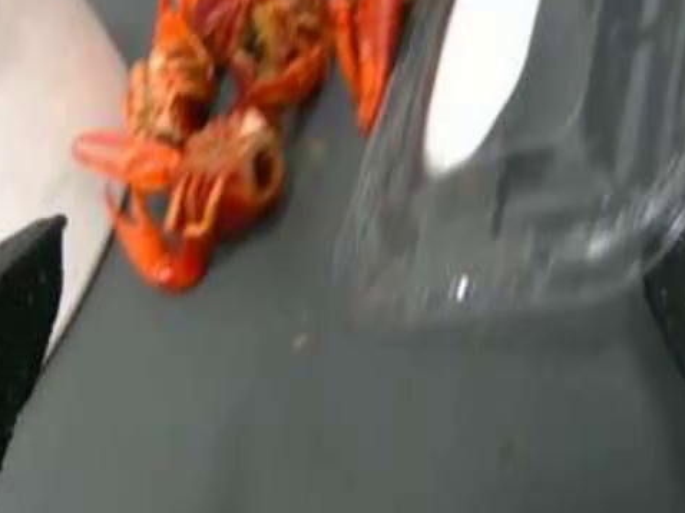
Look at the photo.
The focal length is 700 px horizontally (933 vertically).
In this image, the depth of point 254,314 is roughly 21.5 centimeters.
Going straight from point 45,66 to point 326,267 covers 13.8 centimeters.
The distance from point 571,307 to point 254,314 is 9.8 centimeters.
Point 433,195 lies at a distance from point 412,178 of about 1.0 centimeters.
Between point 571,307 and point 433,195, the lens is nearest to point 571,307.
Measured from the camera, point 45,66 sits behind point 609,224 by 11.4 centimeters.
